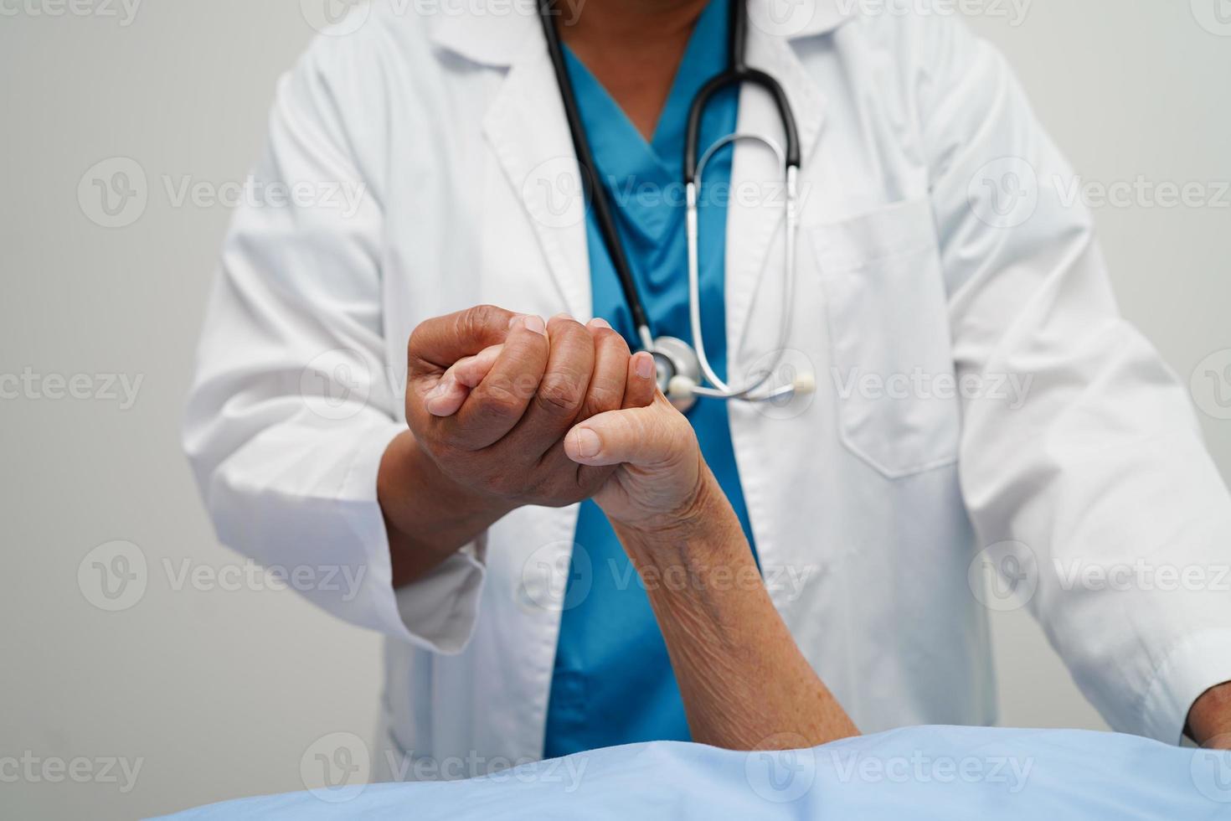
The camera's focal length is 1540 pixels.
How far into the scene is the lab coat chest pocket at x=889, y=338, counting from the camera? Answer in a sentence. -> Seen from the camera, the lab coat chest pocket at x=889, y=338 lies at a depth of 921 millimeters.
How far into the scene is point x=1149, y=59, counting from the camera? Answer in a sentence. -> Seen from the camera, point x=1149, y=59 lies at a depth of 1225 millimeters.
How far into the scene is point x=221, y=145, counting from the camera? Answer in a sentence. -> Seen from the camera, point x=221, y=145 lies at a depth of 1203 millimeters.
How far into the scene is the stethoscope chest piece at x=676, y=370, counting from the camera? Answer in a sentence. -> Seen from the camera, the stethoscope chest piece at x=676, y=370 lies at a depth of 873 millimeters.
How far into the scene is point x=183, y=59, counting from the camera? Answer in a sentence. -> Seen from the camera, point x=183, y=59 lies at a depth of 1189 millimeters.
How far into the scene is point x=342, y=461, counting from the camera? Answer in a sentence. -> Seen from the camera, point x=342, y=461 lies at a depth of 841 millimeters.
